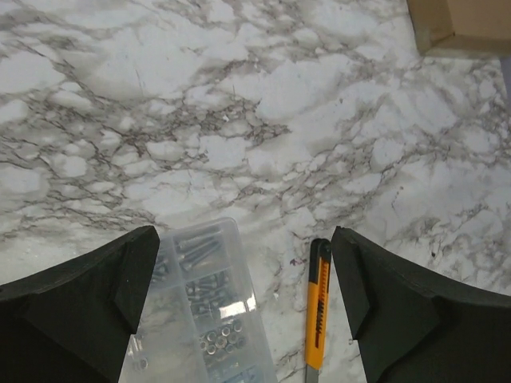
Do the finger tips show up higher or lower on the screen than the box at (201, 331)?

higher

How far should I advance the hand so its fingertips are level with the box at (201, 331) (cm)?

2.2

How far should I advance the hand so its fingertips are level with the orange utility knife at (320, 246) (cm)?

12.3

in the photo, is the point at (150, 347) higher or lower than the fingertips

lower

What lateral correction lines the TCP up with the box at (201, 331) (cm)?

left 5.4

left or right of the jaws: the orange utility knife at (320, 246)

right

